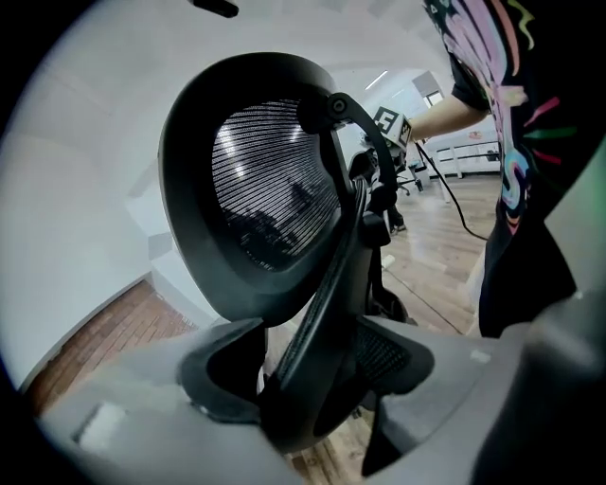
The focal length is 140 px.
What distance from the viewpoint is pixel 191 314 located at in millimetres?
1054

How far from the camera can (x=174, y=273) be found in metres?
1.026

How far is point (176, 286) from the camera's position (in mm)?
966

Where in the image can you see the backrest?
(269, 180)
